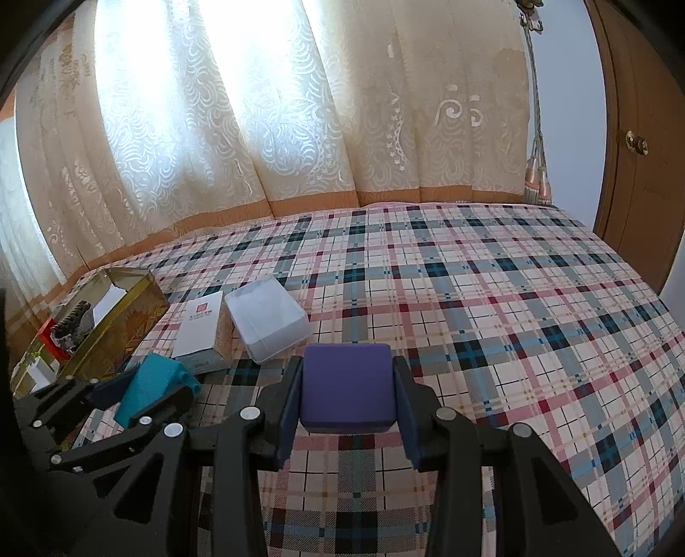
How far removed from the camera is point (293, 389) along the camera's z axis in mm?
92

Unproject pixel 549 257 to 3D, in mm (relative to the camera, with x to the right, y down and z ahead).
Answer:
(246, -46, 245)

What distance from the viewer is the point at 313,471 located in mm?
123

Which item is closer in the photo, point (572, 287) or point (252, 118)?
point (572, 287)

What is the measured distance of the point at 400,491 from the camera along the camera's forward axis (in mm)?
108

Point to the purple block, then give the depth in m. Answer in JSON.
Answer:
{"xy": [346, 388], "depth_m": 0.103}

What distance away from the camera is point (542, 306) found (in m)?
0.191

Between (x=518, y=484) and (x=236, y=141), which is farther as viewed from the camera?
(x=236, y=141)

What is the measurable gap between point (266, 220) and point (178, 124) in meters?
0.246

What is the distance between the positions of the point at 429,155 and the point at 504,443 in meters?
0.393

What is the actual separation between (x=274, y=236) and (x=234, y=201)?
0.375ft

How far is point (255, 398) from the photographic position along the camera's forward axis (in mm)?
166

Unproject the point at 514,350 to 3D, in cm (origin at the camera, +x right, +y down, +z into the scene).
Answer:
(12.6, 4.1, 16.4)

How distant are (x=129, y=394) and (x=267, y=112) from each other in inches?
14.83

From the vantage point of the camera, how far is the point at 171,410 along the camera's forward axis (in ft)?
0.380

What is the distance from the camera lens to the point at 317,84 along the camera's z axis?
0.271 metres

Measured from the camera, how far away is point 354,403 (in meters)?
0.099

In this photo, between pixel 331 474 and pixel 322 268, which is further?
pixel 322 268
